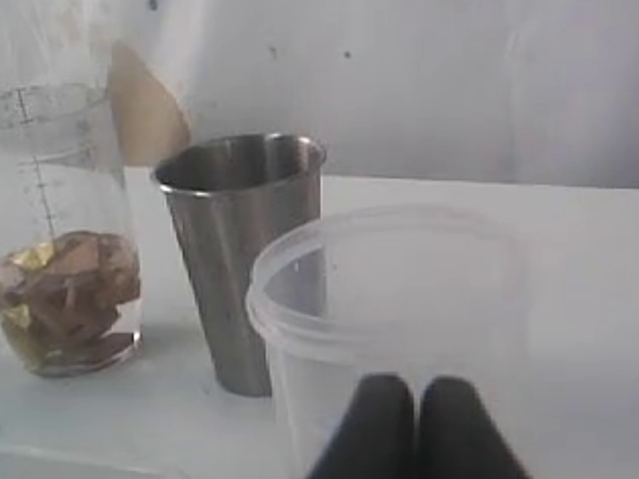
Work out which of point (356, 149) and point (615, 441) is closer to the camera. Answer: point (615, 441)
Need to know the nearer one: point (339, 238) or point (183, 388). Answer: point (339, 238)
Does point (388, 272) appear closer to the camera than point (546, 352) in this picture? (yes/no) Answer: Yes
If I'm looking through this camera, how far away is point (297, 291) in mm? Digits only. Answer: 380
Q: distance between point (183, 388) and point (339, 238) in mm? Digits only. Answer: 206
